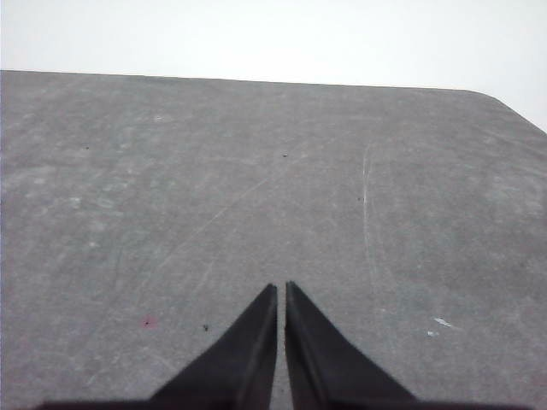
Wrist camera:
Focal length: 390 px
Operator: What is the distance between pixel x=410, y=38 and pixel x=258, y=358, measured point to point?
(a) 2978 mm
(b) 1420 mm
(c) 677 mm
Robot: c
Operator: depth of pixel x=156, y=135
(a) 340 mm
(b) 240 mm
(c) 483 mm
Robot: c
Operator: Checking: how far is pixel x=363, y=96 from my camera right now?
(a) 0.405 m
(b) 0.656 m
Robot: b
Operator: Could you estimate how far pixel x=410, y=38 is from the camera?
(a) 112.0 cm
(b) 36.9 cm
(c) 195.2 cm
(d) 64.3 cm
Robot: d
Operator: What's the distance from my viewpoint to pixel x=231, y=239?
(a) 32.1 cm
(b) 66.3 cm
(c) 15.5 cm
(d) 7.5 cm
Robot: a
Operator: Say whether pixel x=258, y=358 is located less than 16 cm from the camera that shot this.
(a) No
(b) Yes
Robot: b
